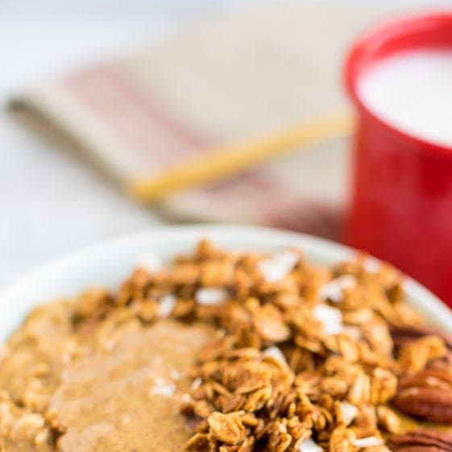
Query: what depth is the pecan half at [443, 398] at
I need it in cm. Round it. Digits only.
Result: 47
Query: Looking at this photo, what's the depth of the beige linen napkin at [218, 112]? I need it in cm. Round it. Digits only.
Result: 68
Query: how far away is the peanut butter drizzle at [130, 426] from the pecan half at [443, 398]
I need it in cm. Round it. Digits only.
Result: 10
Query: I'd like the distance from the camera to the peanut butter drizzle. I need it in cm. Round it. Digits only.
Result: 46
